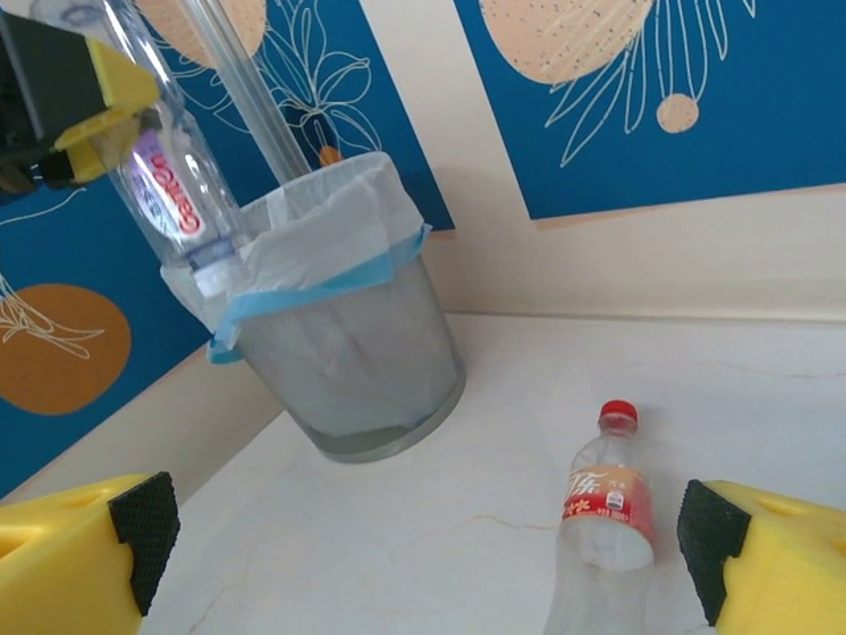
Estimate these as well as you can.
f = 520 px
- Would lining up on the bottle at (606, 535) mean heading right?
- yep
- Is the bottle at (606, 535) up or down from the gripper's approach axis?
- down
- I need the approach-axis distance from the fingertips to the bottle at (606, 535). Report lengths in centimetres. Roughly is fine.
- 17 centimetres
